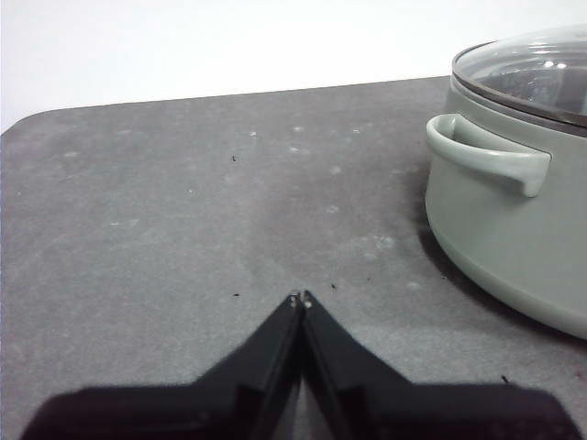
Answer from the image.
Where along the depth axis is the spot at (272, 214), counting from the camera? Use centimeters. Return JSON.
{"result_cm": 40.1}
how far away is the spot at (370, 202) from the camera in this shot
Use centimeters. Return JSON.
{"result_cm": 41.3}
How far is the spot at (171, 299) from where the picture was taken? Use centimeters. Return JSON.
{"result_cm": 30.7}
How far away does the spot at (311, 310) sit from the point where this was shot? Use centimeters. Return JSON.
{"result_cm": 11.4}
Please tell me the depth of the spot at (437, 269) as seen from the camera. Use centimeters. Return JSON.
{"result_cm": 32.2}
